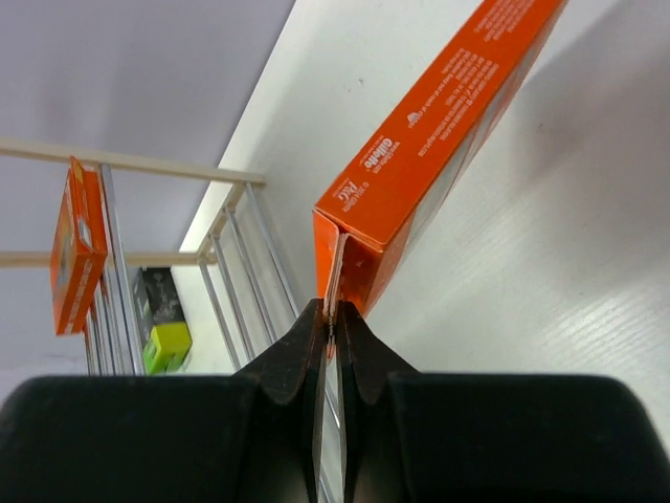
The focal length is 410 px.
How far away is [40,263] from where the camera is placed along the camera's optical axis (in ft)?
1.635

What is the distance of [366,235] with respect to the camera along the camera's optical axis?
10.8 centimetres

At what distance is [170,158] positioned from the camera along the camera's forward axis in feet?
2.000

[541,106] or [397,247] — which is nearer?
[397,247]

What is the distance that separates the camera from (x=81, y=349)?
3.010 ft

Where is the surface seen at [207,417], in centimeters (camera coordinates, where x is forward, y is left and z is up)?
(3.2, 1.0, -1.3)

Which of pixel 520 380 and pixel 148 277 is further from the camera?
pixel 148 277

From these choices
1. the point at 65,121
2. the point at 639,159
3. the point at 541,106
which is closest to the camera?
the point at 639,159

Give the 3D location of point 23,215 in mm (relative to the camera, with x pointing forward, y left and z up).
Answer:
(586, 445, 50)

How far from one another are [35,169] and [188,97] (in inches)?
8.81

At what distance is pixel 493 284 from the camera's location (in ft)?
0.949

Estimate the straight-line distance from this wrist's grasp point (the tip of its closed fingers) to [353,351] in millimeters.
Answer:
57

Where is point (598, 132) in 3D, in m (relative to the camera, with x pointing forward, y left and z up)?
(0.240, -0.156, 0.069)

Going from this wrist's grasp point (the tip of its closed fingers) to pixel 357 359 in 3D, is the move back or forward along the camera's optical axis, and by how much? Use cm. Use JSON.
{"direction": "back", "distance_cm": 6.1}

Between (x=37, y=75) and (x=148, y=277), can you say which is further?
(x=148, y=277)

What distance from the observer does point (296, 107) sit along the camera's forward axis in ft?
1.578

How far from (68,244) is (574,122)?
0.426 metres

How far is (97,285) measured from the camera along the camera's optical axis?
0.383 meters

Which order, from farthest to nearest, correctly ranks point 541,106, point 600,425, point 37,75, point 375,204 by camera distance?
point 37,75
point 541,106
point 375,204
point 600,425

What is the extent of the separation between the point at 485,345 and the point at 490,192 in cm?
10.9

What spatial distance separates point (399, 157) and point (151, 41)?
47.8 cm

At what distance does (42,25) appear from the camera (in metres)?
0.421

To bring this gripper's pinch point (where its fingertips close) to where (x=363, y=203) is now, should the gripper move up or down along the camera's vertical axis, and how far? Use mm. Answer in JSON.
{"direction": "up", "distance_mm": 31}

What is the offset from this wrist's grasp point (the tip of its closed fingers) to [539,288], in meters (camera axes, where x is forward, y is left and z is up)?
(0.116, -0.137, -0.006)

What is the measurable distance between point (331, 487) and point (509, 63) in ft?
1.401

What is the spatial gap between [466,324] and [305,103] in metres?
0.305

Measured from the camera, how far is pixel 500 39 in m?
0.136
